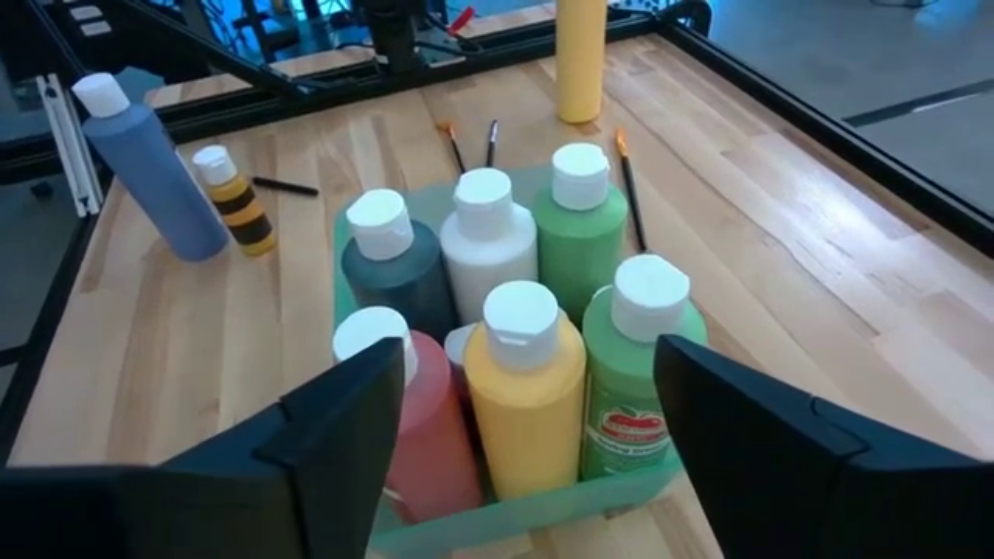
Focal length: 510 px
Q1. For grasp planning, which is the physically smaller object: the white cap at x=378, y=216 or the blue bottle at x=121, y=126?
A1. white cap

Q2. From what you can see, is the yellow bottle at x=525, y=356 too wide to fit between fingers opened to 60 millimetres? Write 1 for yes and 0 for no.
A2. 0

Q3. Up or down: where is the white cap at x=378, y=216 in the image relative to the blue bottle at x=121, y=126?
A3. down

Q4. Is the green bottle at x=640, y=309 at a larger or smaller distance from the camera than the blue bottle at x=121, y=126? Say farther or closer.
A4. closer

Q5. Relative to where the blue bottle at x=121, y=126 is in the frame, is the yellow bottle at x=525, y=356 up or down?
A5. down

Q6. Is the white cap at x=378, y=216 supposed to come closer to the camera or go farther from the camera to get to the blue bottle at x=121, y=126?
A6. farther

